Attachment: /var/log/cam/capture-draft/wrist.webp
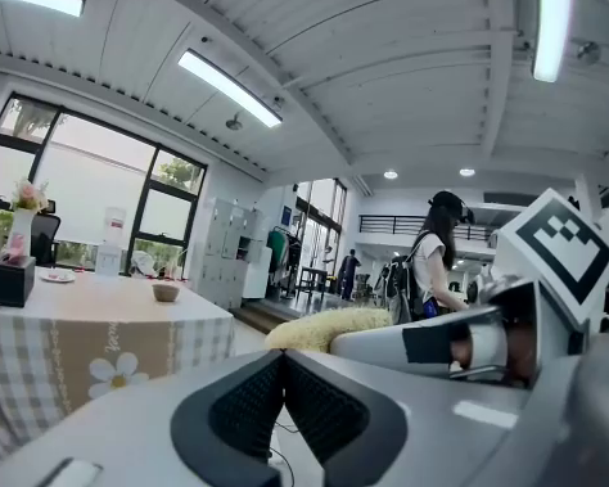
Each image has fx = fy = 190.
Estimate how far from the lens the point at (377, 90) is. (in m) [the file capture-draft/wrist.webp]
Somewhere near 1.71 m.
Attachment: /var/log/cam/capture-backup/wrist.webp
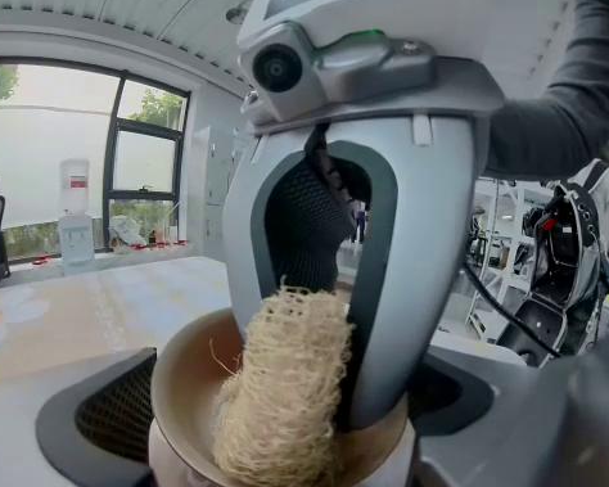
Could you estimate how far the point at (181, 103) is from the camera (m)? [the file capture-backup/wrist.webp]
2.06 m from the camera.
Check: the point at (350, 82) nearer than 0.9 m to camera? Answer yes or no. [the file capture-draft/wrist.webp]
No
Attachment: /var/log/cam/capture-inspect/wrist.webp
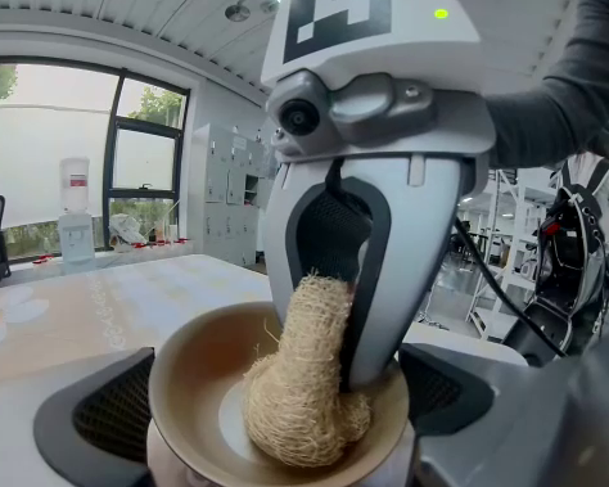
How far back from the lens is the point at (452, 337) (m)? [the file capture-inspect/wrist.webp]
Its depth is about 0.19 m.
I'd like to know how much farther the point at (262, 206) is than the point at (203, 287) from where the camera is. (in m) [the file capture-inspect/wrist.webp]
2.45 m, approximately.
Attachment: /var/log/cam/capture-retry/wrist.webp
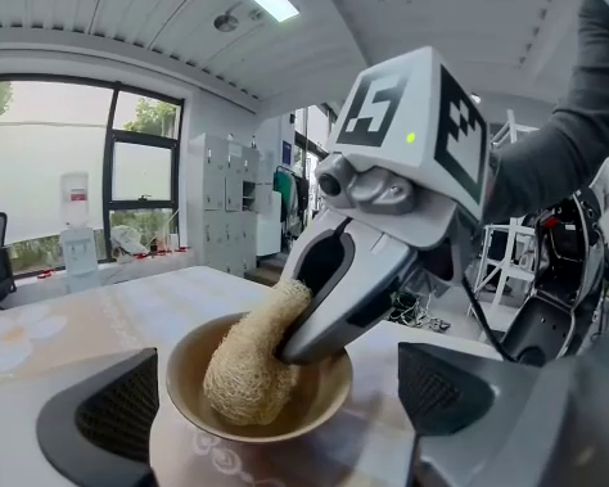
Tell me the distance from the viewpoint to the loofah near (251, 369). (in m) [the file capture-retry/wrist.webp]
Approximately 0.10 m.
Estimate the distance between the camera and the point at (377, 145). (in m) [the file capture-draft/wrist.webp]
It's 2.63 m away.
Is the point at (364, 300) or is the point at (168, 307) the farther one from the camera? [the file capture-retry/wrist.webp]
It's the point at (168, 307).
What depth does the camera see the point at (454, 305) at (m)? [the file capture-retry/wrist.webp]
1.93 m or so.
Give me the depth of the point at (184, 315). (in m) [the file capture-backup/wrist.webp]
Close to 0.18 m.
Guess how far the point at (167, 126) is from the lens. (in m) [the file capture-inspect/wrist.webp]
It's 1.94 m away.
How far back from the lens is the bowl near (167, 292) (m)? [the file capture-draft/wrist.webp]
The camera is 0.60 m from the bowl near (167, 292).
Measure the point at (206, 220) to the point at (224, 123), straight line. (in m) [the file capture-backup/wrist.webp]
The distance is about 1.52 m.
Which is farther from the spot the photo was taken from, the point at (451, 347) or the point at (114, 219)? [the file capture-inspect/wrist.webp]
The point at (114, 219) lies farther out.
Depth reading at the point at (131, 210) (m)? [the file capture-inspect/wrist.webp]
Close to 1.78 m.
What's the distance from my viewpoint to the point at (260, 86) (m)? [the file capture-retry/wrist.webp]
That's 2.48 m.
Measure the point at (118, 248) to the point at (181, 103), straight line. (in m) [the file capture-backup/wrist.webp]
Just about 2.10 m.
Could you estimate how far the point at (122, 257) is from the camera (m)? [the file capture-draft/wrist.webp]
It's roughly 2.16 m from the lens.
